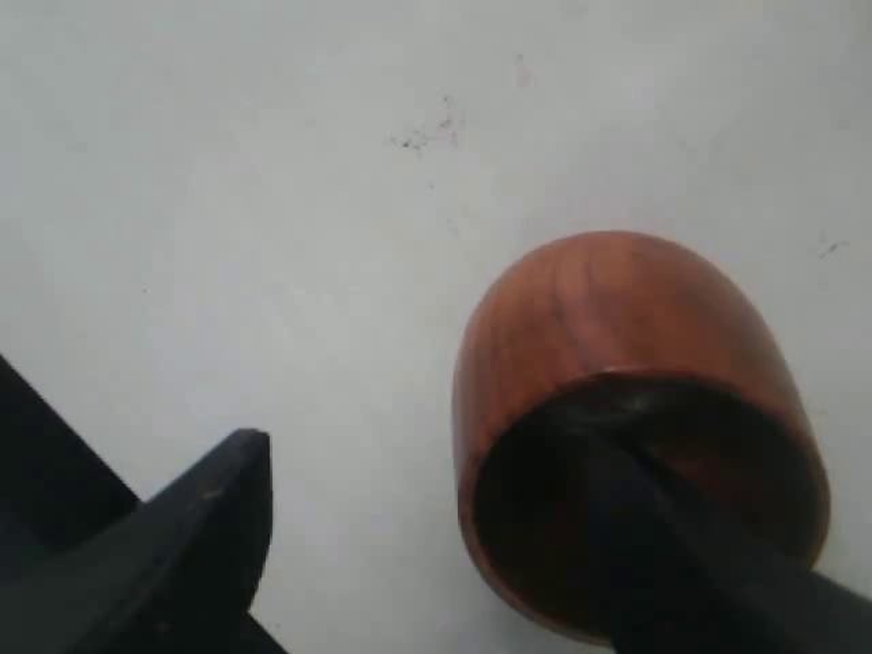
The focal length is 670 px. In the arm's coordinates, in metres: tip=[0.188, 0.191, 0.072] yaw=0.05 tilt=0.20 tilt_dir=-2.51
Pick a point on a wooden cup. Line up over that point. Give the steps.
Wooden cup: pixel (613, 314)
Spot straight below the gripper: (476, 287)
Offset right in the picture ≈ 0.030 m
Offset up in the picture ≈ 0.026 m, after correcting for the viewing angle (in raw pixels, the point is below the landing spot)
Picture right, in the arm's axes = (cos(yaw), sin(yaw)) = (cos(0.05), sin(0.05)) = (0.999, 0.050)
Picture up, in the arm's axes = (-sin(yaw), cos(yaw)) = (-0.050, 0.999)
Move = offset right · picture right + offset up · picture up = 0.030 · (0.999, 0.050) + 0.026 · (-0.050, 0.999) = (0.029, 0.027) m
Target = tip + move = (0.188, 0.191) + (0.029, 0.027) = (0.217, 0.218) m
Length of the move = √(0.029² + 0.027²) = 0.040 m
Lined up already (within 0.02 m)? 0.040 ≥ 0.02, so no
